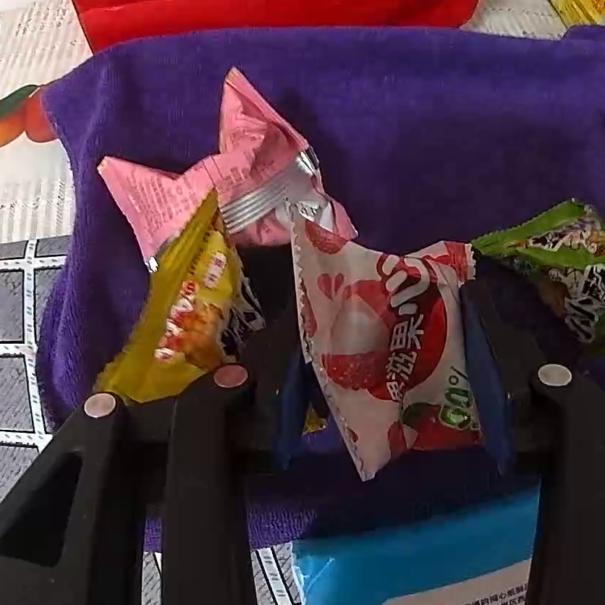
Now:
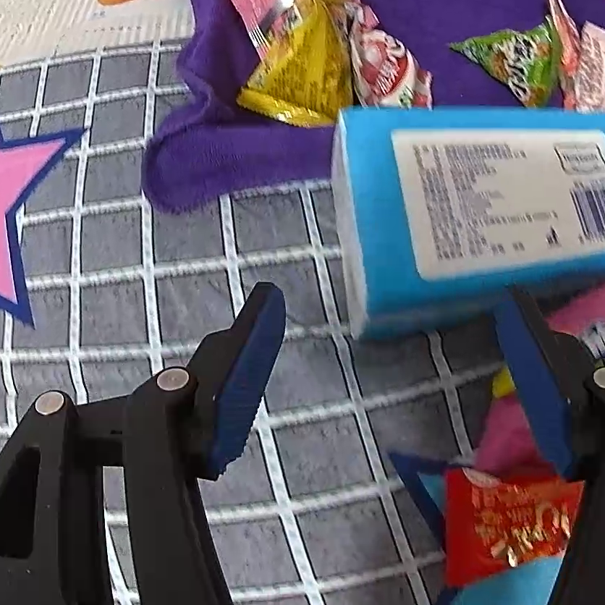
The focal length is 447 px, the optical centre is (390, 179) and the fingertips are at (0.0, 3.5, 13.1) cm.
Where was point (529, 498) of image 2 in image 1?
out of view
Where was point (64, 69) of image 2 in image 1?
out of view
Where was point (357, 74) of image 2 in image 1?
[324, 385]
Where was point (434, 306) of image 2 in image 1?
out of view
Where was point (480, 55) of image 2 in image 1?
[525, 271]
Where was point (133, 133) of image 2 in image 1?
[21, 420]
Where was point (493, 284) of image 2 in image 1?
out of view
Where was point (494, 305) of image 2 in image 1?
out of view
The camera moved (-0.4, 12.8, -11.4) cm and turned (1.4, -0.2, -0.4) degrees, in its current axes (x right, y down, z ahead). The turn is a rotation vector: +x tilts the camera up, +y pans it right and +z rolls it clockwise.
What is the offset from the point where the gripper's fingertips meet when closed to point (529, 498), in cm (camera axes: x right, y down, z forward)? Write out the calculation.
In image 1: out of view, so can't triangulate
Depth by eye ≈ 14.1 cm
Right of the camera ≈ 5.7 cm
Down from the camera ≈ 13.0 cm
From the fingertips = (right, down, depth) - fingertips = (5.7, 13.0, 14.1) - (0.0, 3.5, 13.1) = (5.7, 9.5, 1.0) cm
Between the fingers? no
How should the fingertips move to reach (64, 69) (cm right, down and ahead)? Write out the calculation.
In image 1: out of view, so can't triangulate
Depth by eye ≈ 23.6 cm
Right of the camera ≈ -22.1 cm
Down from the camera ≈ -7.4 cm
From the fingertips = (right, down, depth) - fingertips = (-22.1, -7.4, 23.6) - (0.0, 3.5, 13.1) = (-22.1, -10.9, 10.5) cm
Between the fingers? no
